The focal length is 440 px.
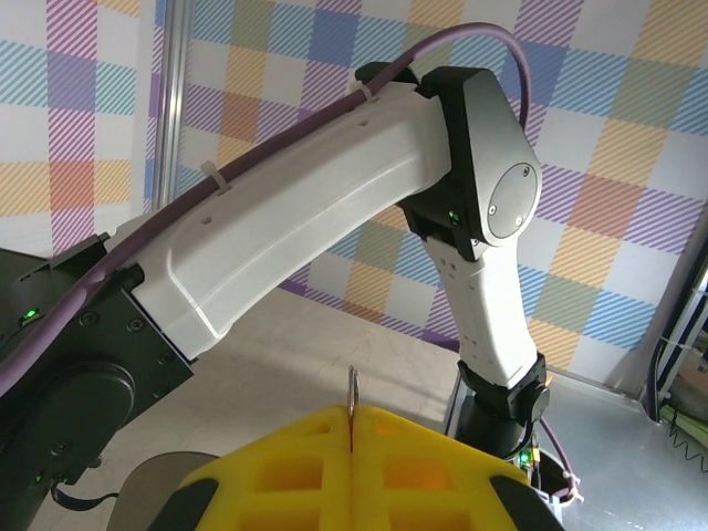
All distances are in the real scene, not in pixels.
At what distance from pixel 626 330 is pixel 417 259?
374 millimetres

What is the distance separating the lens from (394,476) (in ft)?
0.239

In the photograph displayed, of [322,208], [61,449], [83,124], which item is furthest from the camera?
[83,124]

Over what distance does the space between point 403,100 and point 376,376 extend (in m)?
0.469

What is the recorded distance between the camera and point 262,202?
0.200 metres

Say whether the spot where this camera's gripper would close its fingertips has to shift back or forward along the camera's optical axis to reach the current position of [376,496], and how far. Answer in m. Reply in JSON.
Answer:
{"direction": "back", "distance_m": 0.033}

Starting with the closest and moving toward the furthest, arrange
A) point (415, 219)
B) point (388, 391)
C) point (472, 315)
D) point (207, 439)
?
point (415, 219) → point (472, 315) → point (207, 439) → point (388, 391)

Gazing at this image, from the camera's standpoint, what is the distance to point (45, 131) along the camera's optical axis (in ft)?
2.353

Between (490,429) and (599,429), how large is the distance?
0.842 feet

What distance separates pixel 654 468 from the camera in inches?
22.09

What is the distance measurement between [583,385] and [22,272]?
86.7 centimetres

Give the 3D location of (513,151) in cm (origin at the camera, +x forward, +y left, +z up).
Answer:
(25.2, -9.7, 6.8)

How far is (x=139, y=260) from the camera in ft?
0.629

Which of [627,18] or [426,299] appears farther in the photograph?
[426,299]

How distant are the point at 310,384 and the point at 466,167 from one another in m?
0.416

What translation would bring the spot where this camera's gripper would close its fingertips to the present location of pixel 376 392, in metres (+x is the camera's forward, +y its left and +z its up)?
(0.504, -0.039, -0.137)

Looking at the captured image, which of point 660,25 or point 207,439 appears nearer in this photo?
point 207,439

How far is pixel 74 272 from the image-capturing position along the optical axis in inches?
8.15

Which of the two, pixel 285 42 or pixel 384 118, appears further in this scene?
pixel 285 42

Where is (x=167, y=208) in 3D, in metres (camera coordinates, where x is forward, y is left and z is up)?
(0.209, 0.087, 0.028)

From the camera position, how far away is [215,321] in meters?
0.201

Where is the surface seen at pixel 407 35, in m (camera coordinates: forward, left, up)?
(0.743, -0.103, 0.398)

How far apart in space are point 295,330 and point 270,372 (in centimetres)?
13.1

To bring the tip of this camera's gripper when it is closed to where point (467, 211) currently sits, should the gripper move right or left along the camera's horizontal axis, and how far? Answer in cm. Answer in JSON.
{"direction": "right", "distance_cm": 7.3}

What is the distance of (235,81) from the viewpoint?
88.3cm

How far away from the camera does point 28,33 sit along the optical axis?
64.9 centimetres

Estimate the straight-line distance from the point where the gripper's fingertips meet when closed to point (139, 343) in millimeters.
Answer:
125
